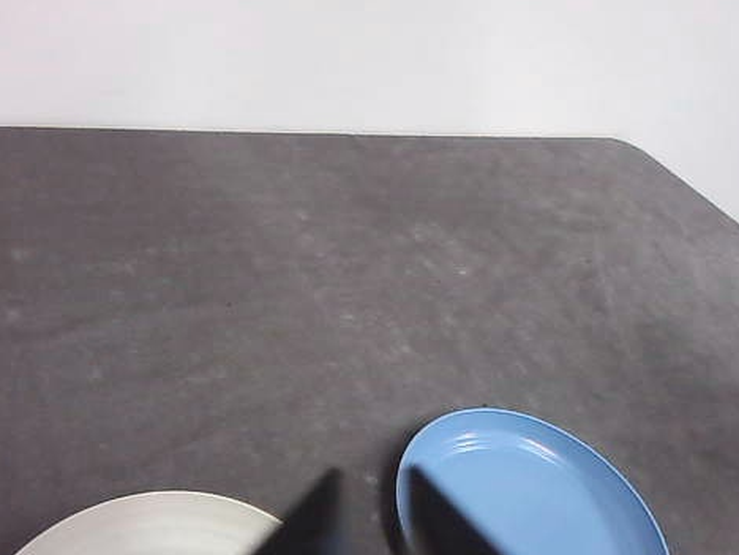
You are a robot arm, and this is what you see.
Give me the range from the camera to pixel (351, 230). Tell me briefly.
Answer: Pixel (351, 230) sits about 75.3 centimeters away.
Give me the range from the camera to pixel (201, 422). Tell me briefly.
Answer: Pixel (201, 422) sits about 49.7 centimeters away.
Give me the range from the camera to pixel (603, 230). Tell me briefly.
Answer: Pixel (603, 230) sits about 93.0 centimeters away.
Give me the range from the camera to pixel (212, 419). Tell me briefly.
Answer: Pixel (212, 419) sits about 50.2 centimeters away.
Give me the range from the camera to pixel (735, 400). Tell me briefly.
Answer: Pixel (735, 400) sits about 71.1 centimeters away.
